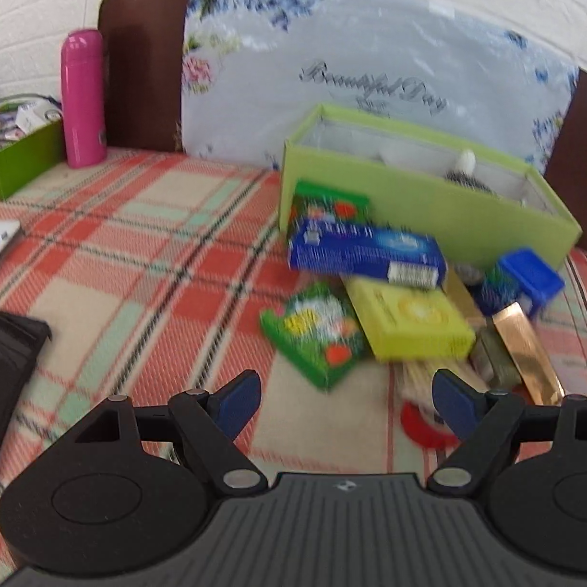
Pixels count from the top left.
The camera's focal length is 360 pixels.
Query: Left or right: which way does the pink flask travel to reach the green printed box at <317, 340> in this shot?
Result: right
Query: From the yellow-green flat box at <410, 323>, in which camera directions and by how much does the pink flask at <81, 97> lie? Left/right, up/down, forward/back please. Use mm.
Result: left: 383 mm, up: 269 mm, forward: 105 mm
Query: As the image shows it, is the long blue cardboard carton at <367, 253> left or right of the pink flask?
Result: right
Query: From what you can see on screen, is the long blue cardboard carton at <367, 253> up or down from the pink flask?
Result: down
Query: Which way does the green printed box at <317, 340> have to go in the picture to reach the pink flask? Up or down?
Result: up
